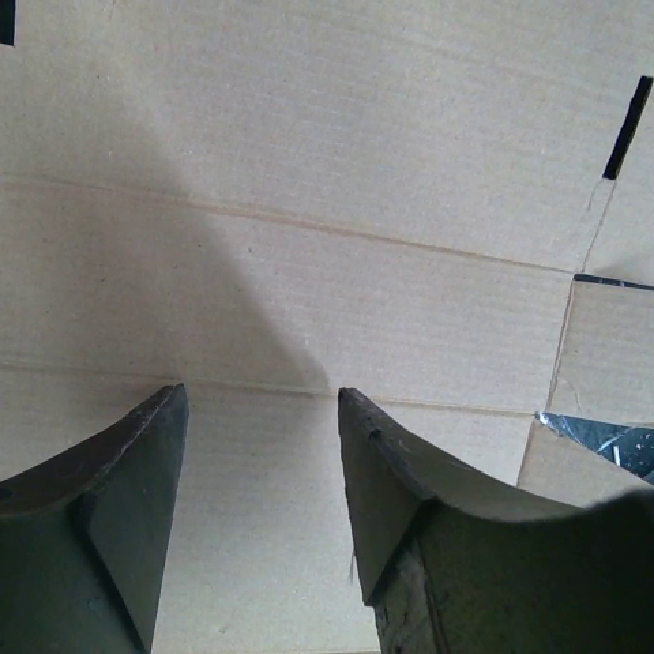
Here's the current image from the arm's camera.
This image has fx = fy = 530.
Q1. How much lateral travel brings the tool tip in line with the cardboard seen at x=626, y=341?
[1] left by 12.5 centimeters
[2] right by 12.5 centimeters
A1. [2]

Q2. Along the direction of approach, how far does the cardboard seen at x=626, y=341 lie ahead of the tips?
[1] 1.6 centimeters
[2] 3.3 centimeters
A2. [2]

